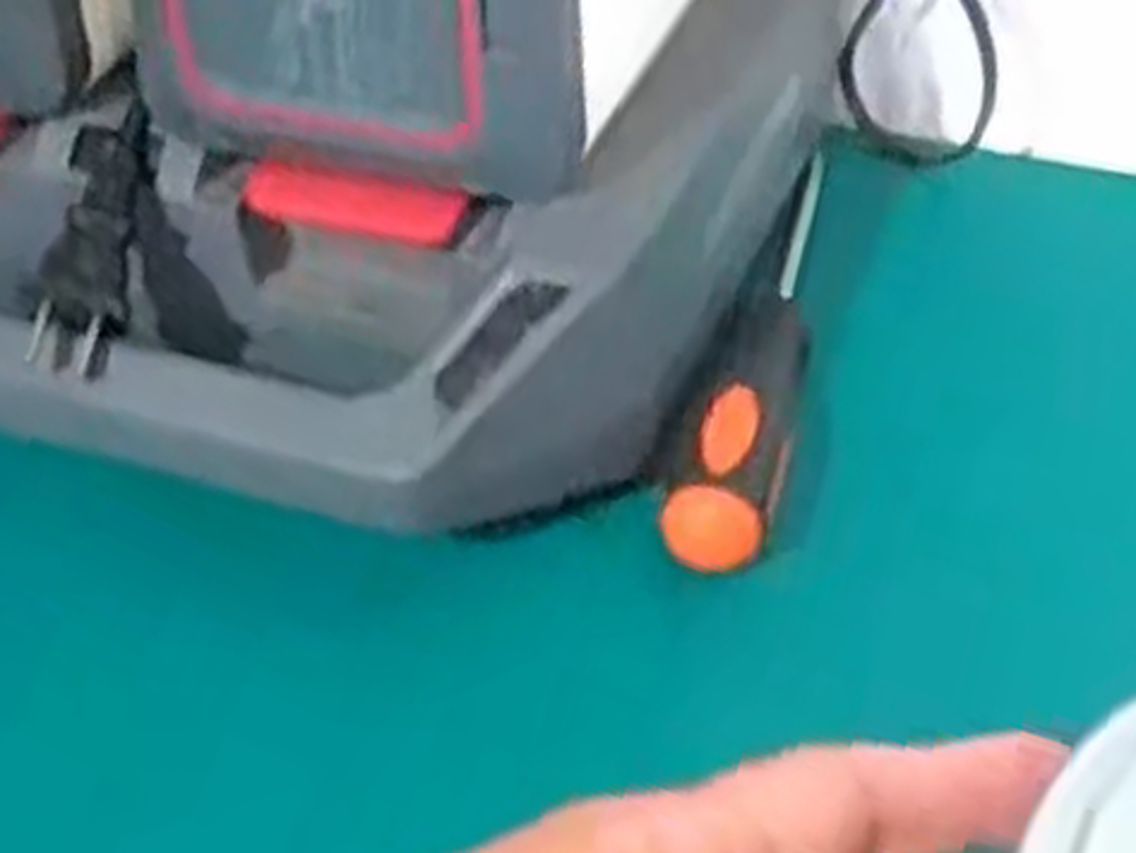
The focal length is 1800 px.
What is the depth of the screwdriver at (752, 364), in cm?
46.7
